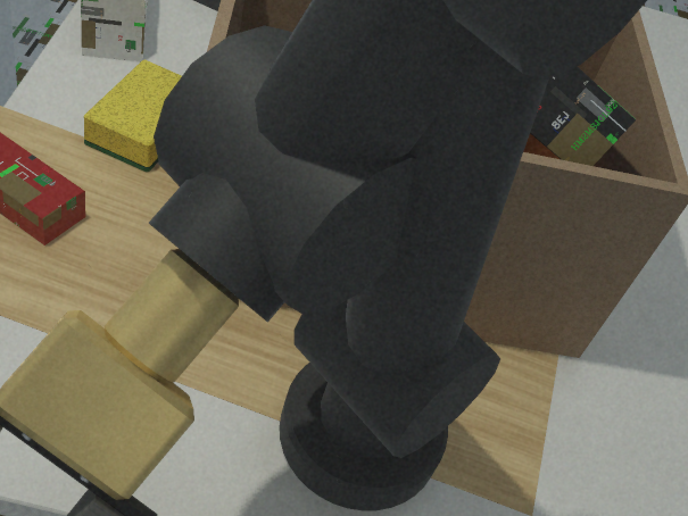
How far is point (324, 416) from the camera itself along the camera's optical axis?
68.1 cm

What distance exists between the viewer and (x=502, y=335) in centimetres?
81.2

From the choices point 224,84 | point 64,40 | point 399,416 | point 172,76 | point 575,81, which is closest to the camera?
point 224,84

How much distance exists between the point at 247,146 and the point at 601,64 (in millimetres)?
572

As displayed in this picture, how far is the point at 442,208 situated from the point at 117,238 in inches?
17.90

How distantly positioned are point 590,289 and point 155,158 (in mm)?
432

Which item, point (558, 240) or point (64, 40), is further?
point (64, 40)

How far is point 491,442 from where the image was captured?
2.459 feet

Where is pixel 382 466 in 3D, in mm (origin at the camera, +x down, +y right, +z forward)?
(159, 29, 674)

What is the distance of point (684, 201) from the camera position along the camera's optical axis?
673 millimetres

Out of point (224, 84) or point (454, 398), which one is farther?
point (454, 398)

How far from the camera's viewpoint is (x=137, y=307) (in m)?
0.43

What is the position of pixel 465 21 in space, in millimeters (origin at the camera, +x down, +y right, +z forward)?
(-88, 45, 327)

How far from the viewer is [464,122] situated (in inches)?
15.15

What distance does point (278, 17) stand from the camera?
864mm

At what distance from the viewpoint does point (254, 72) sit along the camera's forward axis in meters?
0.43

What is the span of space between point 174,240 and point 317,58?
4.38 inches
